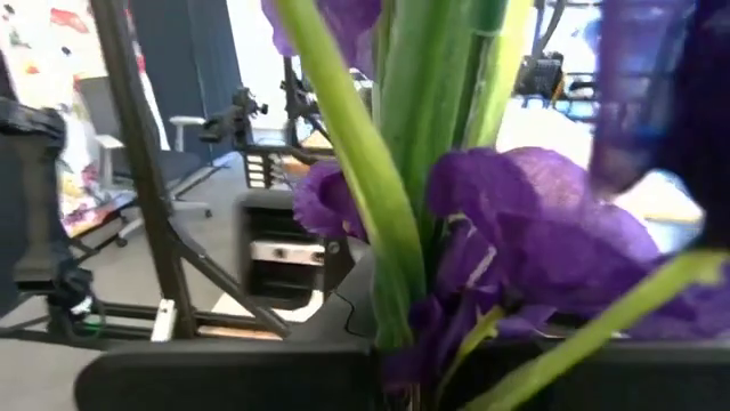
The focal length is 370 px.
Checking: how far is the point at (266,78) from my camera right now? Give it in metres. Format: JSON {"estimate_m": 3.759}
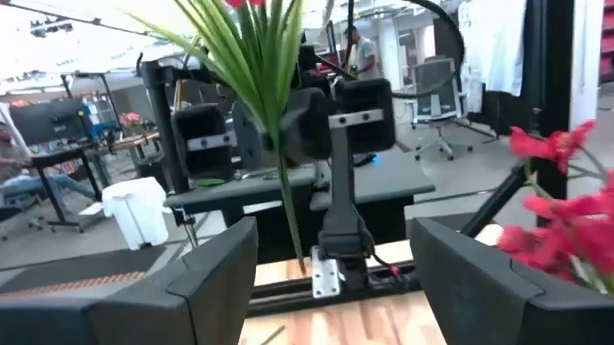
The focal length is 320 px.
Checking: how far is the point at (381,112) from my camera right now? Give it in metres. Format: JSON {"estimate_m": 0.281}
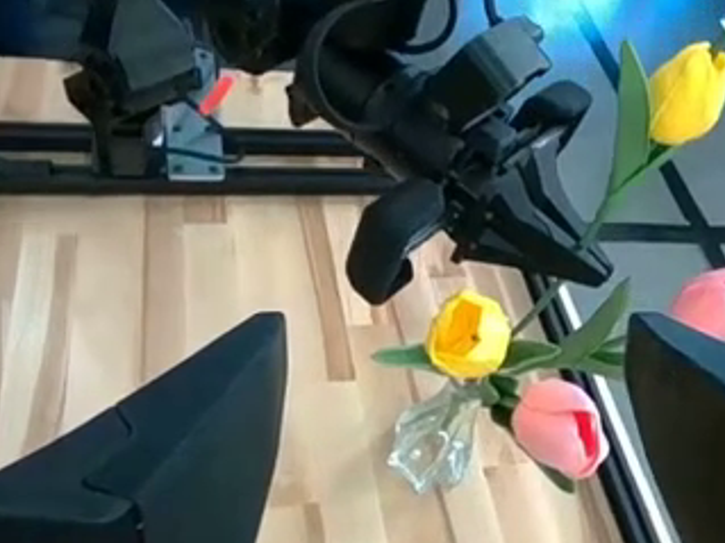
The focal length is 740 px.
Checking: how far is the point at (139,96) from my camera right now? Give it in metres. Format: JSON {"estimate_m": 0.575}
